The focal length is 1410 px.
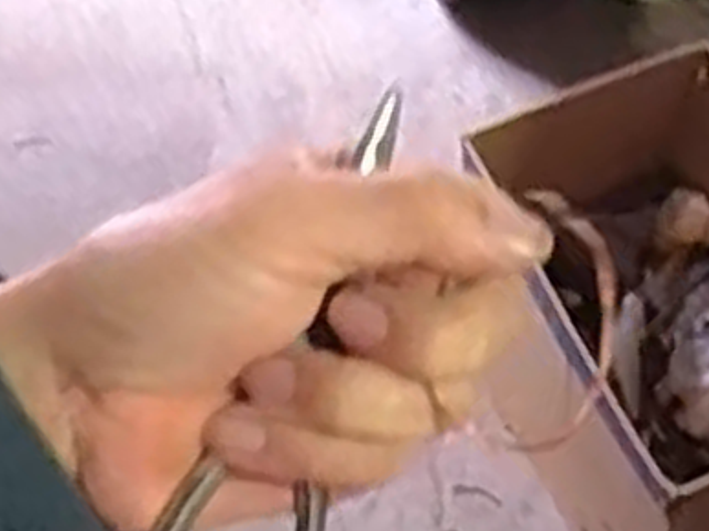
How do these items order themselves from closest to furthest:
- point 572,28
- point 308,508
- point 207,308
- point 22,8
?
point 207,308, point 308,508, point 572,28, point 22,8

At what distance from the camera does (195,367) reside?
0.32 m

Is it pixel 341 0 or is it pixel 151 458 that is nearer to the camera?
pixel 151 458

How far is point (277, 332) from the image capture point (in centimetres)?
32.2

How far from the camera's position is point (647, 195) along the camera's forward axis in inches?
47.88

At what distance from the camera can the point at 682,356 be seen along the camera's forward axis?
3.633 feet

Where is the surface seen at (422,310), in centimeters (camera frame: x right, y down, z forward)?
(1.5, 1.0, 31.6)

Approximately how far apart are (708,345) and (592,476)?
168 mm

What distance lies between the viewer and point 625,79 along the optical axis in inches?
45.02

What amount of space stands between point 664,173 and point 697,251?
0.254 feet

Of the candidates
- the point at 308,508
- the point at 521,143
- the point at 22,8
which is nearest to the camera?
the point at 308,508

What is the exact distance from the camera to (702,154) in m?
1.19

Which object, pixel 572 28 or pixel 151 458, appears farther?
pixel 572 28

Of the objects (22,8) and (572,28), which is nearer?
(572,28)

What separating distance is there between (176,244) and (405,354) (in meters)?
0.06

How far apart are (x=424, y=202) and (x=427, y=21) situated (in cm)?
131.7

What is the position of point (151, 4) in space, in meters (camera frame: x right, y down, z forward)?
(-0.238, -0.305, 1.661)

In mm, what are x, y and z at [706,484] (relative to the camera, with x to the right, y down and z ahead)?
(236, 147, 934)

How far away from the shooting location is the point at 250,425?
0.33 meters

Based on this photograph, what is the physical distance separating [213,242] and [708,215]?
2.985 feet

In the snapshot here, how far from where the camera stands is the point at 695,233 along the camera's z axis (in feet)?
3.82

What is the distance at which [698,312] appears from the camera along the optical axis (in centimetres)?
113.0

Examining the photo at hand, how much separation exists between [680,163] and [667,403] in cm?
22.4
